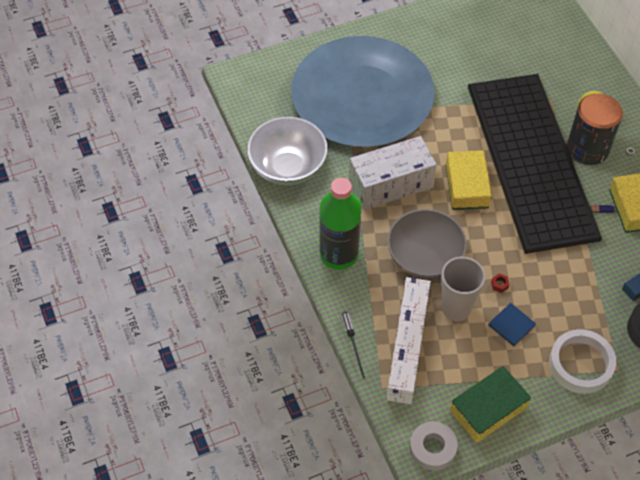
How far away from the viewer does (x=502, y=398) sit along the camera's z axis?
1712mm

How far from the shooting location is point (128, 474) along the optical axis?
2.436 metres

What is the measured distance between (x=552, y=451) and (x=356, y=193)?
2.827 ft

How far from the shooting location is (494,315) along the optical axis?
5.998 ft

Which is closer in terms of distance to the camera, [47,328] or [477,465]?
[477,465]

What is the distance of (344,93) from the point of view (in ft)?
6.777

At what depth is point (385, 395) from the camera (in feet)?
5.755

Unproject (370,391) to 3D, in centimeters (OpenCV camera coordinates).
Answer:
(7.6, 22.9, 175.8)

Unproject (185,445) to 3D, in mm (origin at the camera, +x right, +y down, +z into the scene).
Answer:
(-286, 437, 2471)

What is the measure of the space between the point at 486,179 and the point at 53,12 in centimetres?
165.8

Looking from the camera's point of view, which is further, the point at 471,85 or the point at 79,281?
the point at 79,281

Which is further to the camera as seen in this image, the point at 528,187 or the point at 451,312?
the point at 528,187

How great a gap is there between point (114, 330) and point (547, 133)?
44.24 inches

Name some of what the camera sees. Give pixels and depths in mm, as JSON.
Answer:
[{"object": "bottle", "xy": [339, 226], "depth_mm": 1767}, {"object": "sponge", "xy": [468, 180], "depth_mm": 1924}]

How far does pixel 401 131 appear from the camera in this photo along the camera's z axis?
2002 mm

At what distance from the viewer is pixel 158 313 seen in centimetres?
264.4

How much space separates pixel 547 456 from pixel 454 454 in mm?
843

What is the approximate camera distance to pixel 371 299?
184.3 centimetres
